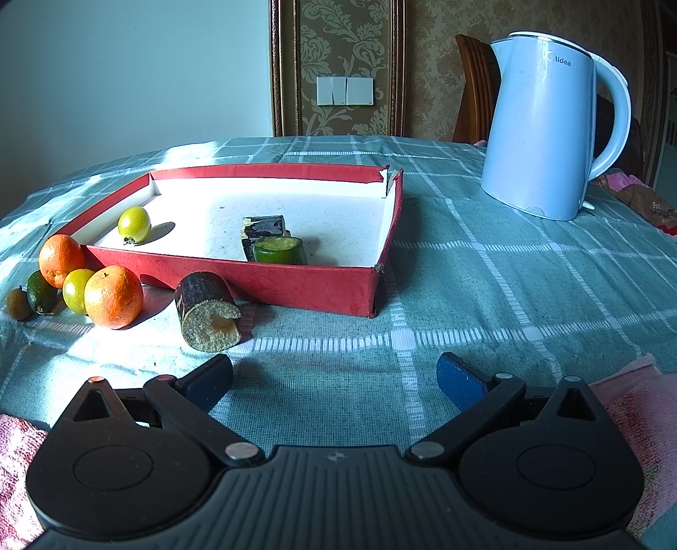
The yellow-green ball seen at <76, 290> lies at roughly 16.9 centimeters from the camera.
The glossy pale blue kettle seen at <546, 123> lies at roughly 27.3 centimeters from the camera.
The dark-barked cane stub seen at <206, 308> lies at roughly 14.9 centimeters from the camera.
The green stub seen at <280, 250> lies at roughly 18.3 centimeters from the camera.
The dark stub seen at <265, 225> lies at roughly 21.1 centimeters from the camera.
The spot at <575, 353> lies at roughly 15.3 centimeters from the camera.
